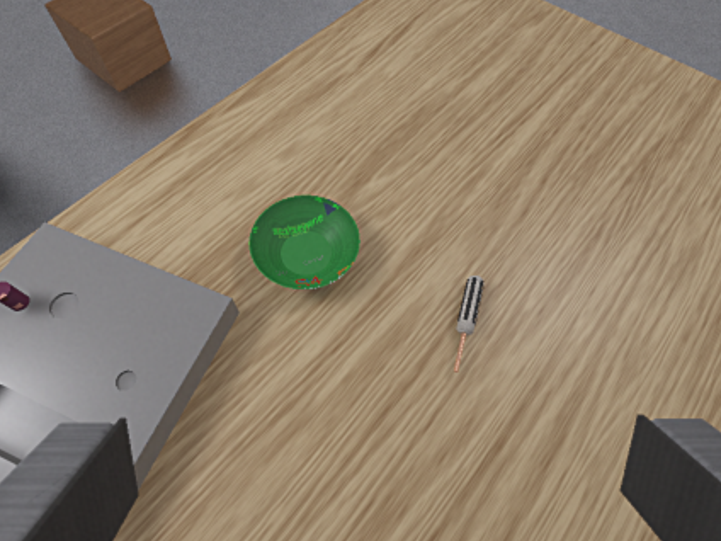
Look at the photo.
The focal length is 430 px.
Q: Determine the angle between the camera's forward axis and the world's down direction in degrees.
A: 28 deg
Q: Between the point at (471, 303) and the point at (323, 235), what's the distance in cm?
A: 15.5 cm
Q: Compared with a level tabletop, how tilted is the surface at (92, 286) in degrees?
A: 0 deg
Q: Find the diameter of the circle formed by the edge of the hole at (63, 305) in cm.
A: 2.4 cm
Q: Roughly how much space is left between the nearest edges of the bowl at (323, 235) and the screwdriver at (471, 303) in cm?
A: 10.4 cm
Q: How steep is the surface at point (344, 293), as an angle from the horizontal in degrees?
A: 0 deg
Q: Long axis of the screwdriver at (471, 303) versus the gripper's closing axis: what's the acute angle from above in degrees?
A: 71 deg
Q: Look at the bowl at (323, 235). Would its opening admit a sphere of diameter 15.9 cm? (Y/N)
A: N
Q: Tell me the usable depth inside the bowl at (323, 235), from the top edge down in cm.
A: 2.4 cm
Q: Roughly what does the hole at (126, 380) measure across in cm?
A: 1.6 cm
